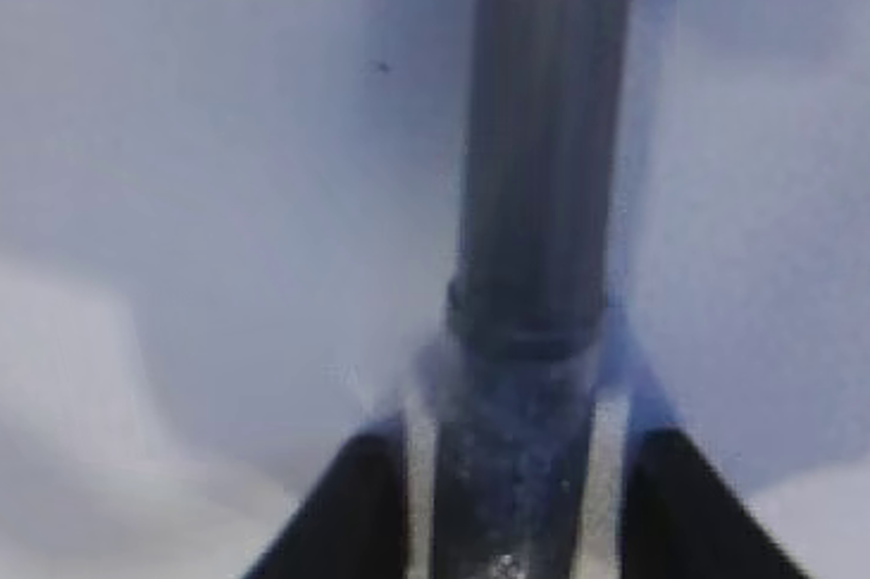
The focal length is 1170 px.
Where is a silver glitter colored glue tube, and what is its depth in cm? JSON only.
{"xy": [516, 389], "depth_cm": 10.4}
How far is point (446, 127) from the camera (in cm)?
10.4
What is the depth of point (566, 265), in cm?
10.0
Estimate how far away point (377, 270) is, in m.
0.11
